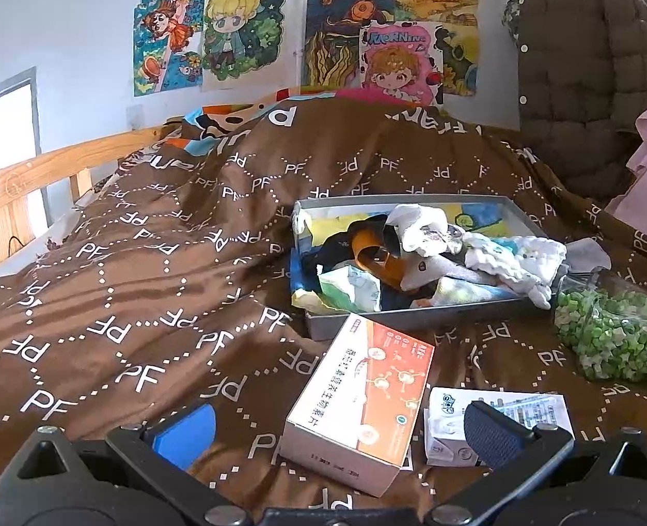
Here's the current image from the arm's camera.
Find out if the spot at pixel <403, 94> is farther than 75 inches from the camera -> no
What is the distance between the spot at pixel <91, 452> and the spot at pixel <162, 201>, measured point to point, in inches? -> 20.7 inches
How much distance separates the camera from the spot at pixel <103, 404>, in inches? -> 8.4 inches
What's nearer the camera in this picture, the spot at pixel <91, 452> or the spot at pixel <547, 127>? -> the spot at pixel <91, 452>
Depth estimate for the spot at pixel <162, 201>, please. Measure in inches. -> 21.5 inches
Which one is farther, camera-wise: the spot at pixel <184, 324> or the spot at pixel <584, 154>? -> the spot at pixel <584, 154>
